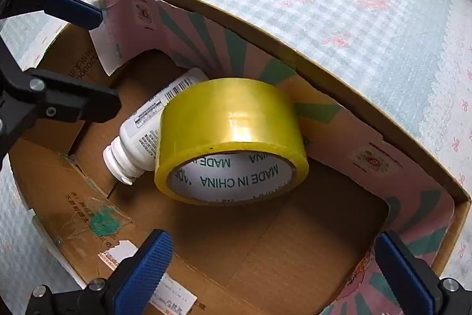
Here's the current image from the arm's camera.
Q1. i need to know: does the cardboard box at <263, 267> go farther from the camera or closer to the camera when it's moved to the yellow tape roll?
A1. closer

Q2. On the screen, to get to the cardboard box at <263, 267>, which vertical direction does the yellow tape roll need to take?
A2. down

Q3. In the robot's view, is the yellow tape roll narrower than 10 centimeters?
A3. yep

